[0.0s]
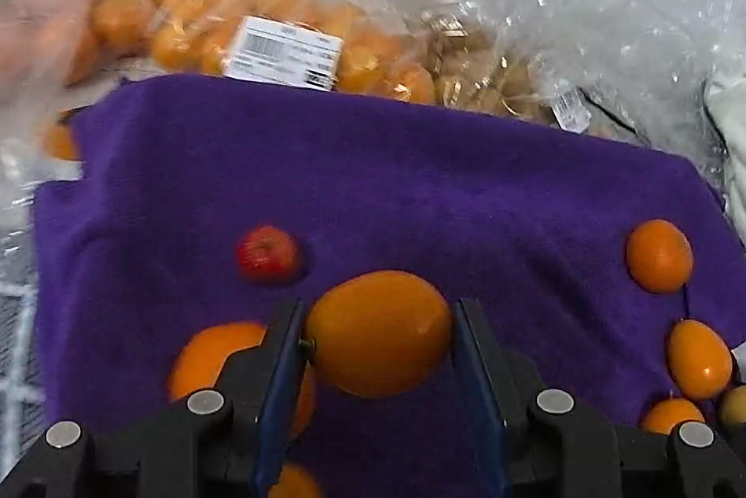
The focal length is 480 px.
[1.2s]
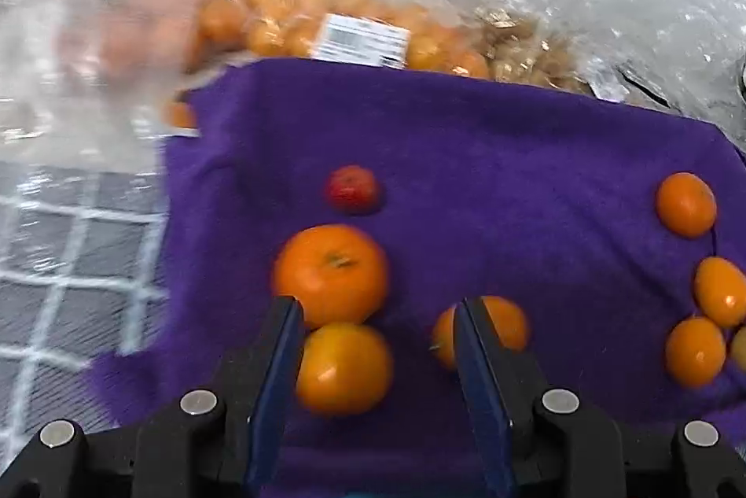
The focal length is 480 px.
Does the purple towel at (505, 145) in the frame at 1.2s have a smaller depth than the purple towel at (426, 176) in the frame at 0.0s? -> nope
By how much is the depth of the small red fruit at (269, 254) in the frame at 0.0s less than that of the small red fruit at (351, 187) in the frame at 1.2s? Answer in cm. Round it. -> 5 centimetres
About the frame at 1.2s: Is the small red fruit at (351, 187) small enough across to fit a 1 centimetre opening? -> nope
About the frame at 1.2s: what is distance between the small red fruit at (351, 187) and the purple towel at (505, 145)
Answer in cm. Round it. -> 11 centimetres
